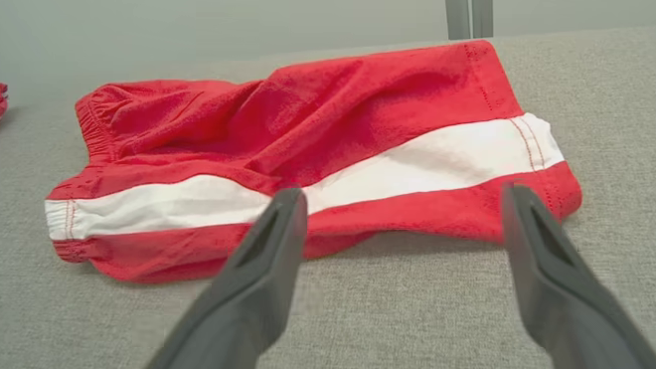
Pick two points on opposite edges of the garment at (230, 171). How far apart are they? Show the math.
Actual size ~ 29.0 cm
Edge pixels: (50, 193), (550, 134)
Size in the image = sqrt((550 - 50)**2 + (193 - 134)**2) = 503 px
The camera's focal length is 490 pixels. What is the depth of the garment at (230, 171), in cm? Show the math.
Distance from the camera = focal length * actual size / size in the image = 490 * 29.0 / 503 = 28.3 cm
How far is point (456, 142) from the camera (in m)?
0.277
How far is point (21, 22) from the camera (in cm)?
93.5
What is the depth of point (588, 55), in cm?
42.8
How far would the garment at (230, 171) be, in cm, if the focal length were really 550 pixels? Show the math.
Distance from the camera = focal length * actual size / size in the image = 550 * 29.0 / 503 = 31.7 cm
